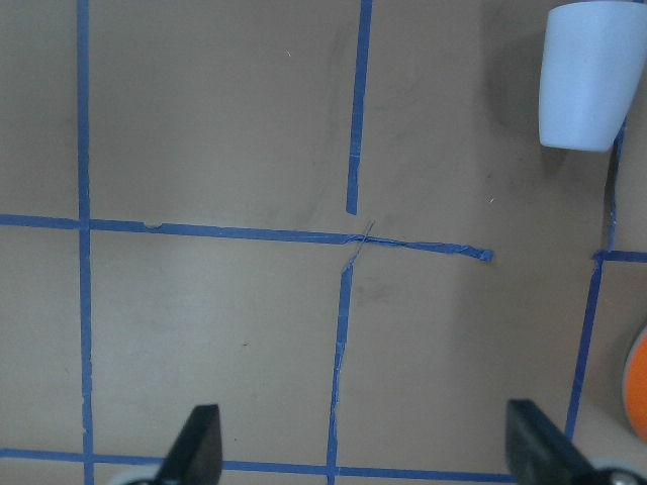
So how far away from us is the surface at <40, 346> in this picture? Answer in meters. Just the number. 0.448
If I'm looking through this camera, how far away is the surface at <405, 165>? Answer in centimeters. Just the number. 42.4
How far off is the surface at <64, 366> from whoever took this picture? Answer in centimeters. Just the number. 45.1
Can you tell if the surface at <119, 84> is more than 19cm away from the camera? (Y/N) Y
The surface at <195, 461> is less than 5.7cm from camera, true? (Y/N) N
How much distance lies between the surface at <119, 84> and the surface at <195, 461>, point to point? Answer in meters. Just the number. 0.379
